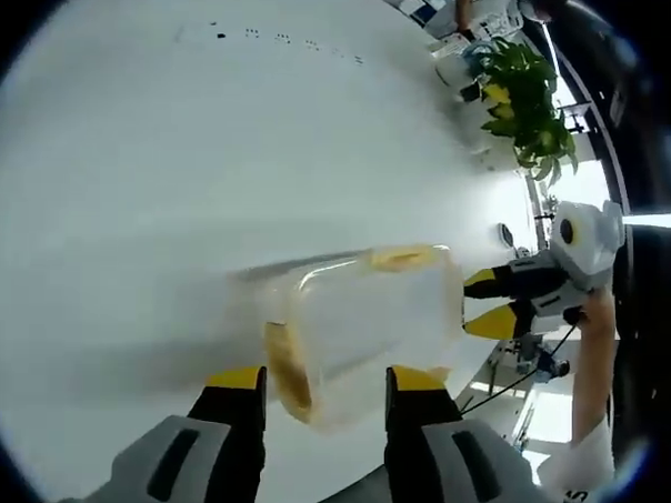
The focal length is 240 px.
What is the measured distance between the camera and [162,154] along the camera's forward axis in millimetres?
132

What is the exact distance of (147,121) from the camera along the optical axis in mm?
122

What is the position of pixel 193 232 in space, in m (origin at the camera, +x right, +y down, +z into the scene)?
(-0.100, -0.014, 0.145)

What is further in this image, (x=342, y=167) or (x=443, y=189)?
(x=443, y=189)

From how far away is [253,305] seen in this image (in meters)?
0.166

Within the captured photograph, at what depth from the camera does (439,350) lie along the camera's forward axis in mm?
303

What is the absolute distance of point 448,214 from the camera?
34.5 cm

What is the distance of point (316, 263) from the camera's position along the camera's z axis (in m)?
0.200

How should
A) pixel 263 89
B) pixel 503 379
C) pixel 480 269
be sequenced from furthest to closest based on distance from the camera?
pixel 503 379, pixel 480 269, pixel 263 89

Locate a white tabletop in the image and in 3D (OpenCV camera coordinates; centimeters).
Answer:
[198, 161], at (-10.5, -7.0, 14.9)

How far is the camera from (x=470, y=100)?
1.645 ft

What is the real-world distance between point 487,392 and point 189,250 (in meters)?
3.363

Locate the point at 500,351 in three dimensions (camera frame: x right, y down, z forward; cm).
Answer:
(206.1, 120.6, 218.2)

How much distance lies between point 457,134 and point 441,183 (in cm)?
21.2

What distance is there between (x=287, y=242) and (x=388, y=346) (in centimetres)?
15.8

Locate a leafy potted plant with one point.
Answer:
[520,94]

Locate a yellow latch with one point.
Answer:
(287, 368)

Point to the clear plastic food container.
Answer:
[363, 324]

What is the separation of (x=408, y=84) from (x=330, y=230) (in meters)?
0.359

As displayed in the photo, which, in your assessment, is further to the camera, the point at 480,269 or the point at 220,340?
the point at 480,269

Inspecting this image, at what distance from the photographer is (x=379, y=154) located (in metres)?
0.264
